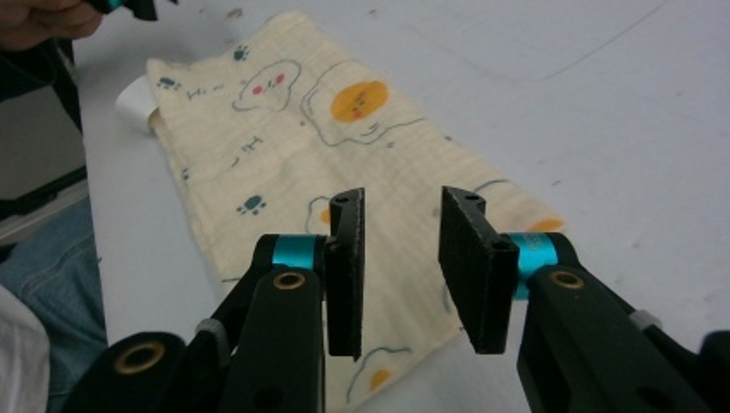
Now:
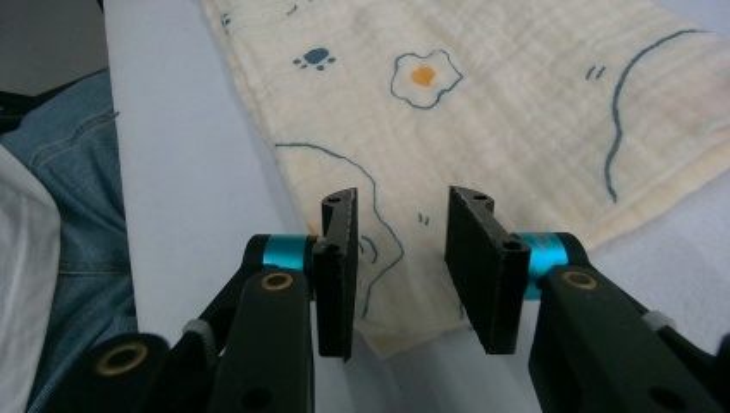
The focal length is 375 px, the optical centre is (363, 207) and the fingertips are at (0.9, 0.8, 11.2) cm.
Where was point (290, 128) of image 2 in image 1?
[233, 266]
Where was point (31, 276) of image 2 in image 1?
[25, 402]
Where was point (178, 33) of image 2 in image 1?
[147, 185]
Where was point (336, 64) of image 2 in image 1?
[267, 208]
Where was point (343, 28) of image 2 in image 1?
[273, 176]
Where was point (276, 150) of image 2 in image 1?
[223, 285]
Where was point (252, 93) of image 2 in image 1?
[205, 238]
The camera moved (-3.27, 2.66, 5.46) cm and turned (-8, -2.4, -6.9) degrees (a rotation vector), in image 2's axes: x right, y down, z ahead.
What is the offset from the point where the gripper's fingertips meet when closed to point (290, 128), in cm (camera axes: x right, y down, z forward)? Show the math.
In image 1: (233, 266)
Lens distortion: small
With the camera's turn undone = (233, 266) rotated by (8, 2.4, 6.9) degrees = (249, 198)
Disparity in y = 198 - 128 = 70 px
Pixels from centre = 198 - 207 = -9 px
Depth = (focal length · move down - pixels from centre · move ahead) / disparity = (375 · 2.66 - (-9) · 5.46) / 70 = (997.5 - (-49.14)) / 70 = 1046.64 / 70 = 15.0 cm
Right of the camera = (x - centre x) · depth / focal length = (290 - 363) · 15.0 / 375 = -2.9 cm
Down from the camera = (y - centre y) · depth / focal length = (128 - 207) · 15.0 / 375 = -3.2 cm
From the fingertips = (right, down, depth) - fingertips = (-2.9, -3.2, 15.0) - (0.9, 0.8, 11.2) = (-3.8, -4.0, 3.8) cm
Would the fingertips close on that exact spot? no
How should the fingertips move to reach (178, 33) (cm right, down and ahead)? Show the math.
In image 1: (147, 185)
Lens distortion: small
With the camera's turn undone = (147, 185) rotated by (8, 2.4, 6.9) degrees = (170, 108)
Disparity in y = 108 - 33 = 75 px
Pixels from centre = 108 - 207 = -99 px
Depth = (focal length · move down - pixels from centre · move ahead) / disparity = (375 · 2.66 - (-99) · 5.46) / 75 = (997.5 - (-540.54)) / 75 = 1538.04 / 75 = 20.5 cm
Right of the camera = (x - centre x) · depth / focal length = (178 - 363) · 20.5 / 375 = -10.1 cm
Down from the camera = (y - centre y) · depth / focal length = (33 - 207) · 20.5 / 375 = -9.5 cm
From the fingertips = (right, down, depth) - fingertips = (-10.1, -9.5, 20.5) - (0.9, 0.8, 11.2) = (-11.0, -10.3, 9.3) cm
Would the fingertips close on that exact spot? no
